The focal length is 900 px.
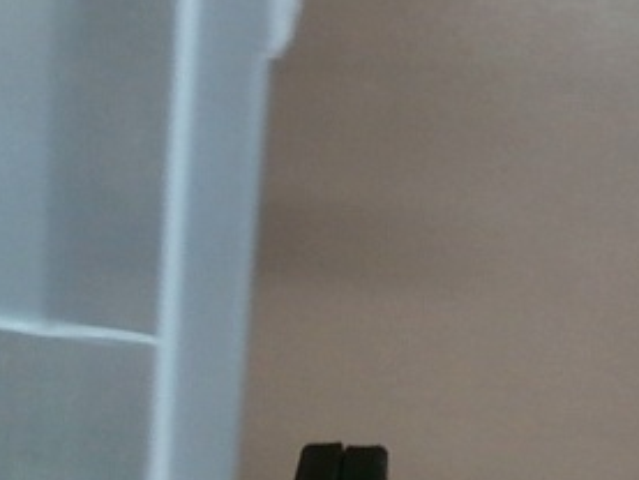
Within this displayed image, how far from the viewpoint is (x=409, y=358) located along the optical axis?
0.341 metres

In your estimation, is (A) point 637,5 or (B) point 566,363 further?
(B) point 566,363

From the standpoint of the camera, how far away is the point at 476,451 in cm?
34.9

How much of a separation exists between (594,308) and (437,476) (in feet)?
0.299

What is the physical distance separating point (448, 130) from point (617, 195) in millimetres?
65

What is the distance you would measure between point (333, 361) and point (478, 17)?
139 mm

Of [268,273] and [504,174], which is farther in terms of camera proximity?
[268,273]

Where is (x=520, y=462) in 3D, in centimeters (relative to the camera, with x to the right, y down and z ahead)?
(7.8, 8.6, 34.8)

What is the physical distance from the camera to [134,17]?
307 millimetres

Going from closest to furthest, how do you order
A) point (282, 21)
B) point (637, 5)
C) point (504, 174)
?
point (282, 21), point (637, 5), point (504, 174)

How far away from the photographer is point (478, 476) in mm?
352

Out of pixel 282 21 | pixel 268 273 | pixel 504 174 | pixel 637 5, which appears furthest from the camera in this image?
pixel 268 273

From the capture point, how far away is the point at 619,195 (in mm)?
312

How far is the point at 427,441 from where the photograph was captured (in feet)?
1.148

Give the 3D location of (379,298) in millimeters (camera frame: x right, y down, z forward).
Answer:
(23, 22, 335)

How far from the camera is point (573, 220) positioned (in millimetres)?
317

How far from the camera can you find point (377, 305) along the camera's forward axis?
336 millimetres

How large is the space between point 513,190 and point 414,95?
0.049 metres

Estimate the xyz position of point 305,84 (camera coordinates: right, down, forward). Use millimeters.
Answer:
(-4, -55, 315)

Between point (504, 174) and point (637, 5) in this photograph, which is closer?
point (637, 5)

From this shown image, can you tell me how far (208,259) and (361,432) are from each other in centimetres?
21.8

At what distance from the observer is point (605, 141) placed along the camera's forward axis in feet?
1.007

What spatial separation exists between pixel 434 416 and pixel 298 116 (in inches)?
4.97
